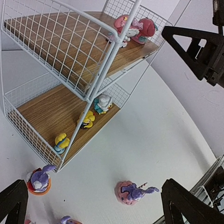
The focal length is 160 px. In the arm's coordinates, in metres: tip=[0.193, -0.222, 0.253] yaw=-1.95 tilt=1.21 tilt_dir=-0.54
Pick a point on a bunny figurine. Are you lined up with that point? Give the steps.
Bunny figurine: pixel (40, 179)
Spot straight below the gripper: (47, 212)
Error right in the image ≈ -0.026 m
Error up in the image ≈ 0.048 m
Image right, in the arm's axes = (cos(yaw), sin(yaw)) = (cos(-1.95), sin(-1.95)) = (-0.370, -0.929)
Image up, in the arm's axes = (-sin(yaw), cos(yaw)) = (0.929, -0.370)
Move = error right × image right + error up × image up = -0.026 × (-0.370, -0.929) + 0.048 × (0.929, -0.370) = (0.054, 0.006) m
Target = tip + move = (0.193, -0.222) + (0.054, 0.006) = (0.247, -0.216) m
Length of the move = √(0.054² + 0.006²) = 0.054 m
Lined up (within 0.02 m)? 0.054 ≥ 0.02, so no
